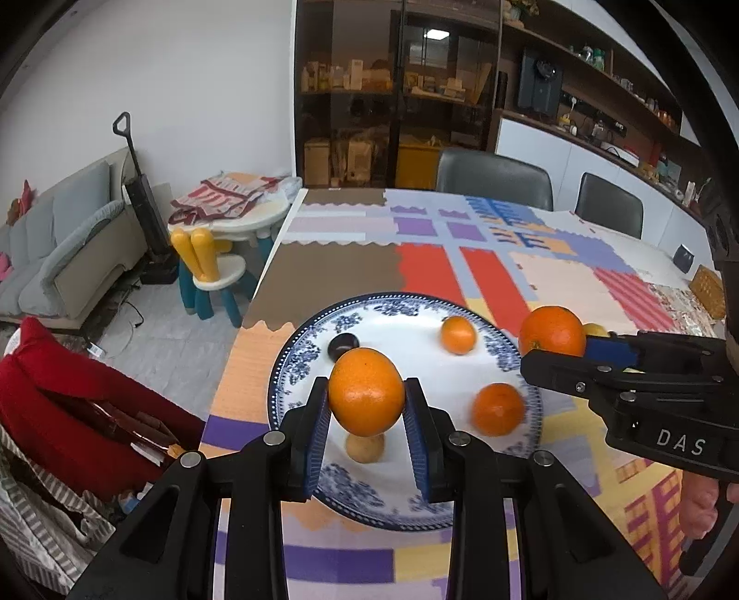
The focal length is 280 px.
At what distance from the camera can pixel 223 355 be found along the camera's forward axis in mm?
1112

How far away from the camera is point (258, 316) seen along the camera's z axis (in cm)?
27.1

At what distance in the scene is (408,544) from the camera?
0.435 ft

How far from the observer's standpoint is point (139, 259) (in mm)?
1458

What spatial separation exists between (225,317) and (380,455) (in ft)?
4.29

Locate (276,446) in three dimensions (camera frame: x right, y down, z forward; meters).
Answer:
(-0.026, 0.038, 0.073)

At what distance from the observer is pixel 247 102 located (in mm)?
1070

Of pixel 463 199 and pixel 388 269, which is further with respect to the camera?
pixel 463 199

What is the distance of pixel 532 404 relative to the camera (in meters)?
0.20

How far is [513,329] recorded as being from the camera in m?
0.28

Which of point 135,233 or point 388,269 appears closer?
point 388,269

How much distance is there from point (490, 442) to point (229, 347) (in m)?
1.19

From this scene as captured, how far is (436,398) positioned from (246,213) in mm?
1095

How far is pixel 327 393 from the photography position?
107 millimetres

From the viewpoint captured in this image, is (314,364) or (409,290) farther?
(409,290)

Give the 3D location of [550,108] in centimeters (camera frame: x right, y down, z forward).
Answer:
(100.1, -111.8, 98.9)

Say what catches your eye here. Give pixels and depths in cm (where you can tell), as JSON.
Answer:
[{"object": "blue-and-white plate", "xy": [295, 341], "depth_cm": 23.4}, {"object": "small tan fruit", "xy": [364, 447], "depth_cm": 16.0}, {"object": "small mandarin", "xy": [458, 334], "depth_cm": 23.4}, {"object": "dark plum", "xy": [343, 345]}]

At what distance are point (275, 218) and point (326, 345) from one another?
0.95 metres
